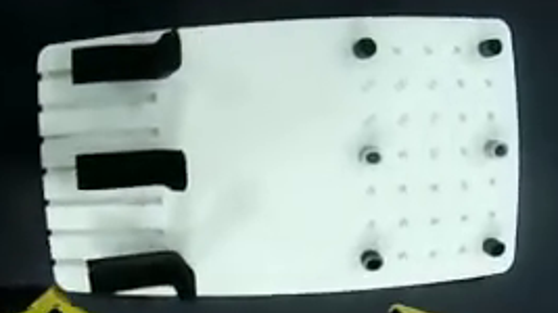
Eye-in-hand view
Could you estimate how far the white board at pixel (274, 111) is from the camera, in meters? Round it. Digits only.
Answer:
0.25
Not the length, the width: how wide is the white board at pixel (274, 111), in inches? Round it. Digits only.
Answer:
6
